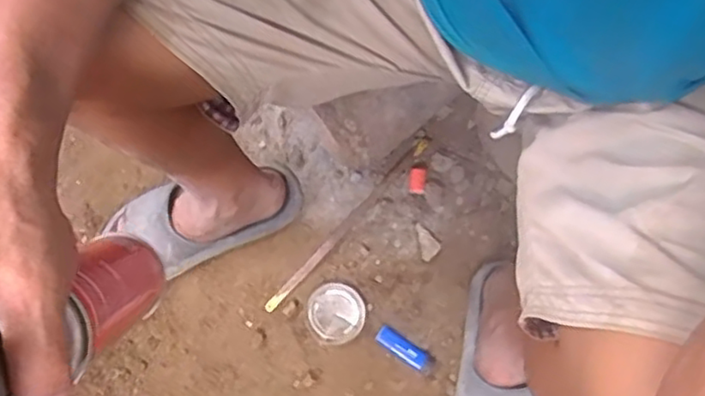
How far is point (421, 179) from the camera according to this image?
867 mm

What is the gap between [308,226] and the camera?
0.88m

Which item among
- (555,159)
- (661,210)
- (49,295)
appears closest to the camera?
(49,295)

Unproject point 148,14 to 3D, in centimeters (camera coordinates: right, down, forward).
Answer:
(-12.8, -11.5, 41.3)

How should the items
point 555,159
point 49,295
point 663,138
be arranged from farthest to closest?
point 555,159 > point 663,138 > point 49,295

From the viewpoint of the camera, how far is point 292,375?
2.744 ft

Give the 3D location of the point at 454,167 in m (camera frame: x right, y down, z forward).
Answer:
(0.137, -0.041, 0.880)

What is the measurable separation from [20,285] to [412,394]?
631mm

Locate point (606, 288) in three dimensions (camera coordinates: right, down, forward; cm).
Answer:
(15.8, 5.6, 41.0)

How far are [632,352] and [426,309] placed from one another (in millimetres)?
495

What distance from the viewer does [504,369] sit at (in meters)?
0.74

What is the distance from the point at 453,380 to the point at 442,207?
22.2cm

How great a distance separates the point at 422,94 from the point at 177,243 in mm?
352

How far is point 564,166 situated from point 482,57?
0.11 m

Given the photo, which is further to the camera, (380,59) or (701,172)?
(380,59)

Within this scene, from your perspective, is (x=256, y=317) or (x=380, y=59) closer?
(x=380, y=59)

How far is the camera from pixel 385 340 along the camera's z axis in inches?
33.05

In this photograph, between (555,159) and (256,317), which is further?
(256,317)

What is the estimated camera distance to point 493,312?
746mm

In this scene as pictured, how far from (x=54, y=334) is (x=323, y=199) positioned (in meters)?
0.60

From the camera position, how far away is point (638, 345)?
37.0 centimetres

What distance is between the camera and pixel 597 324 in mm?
400

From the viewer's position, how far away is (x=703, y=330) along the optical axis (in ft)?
1.09
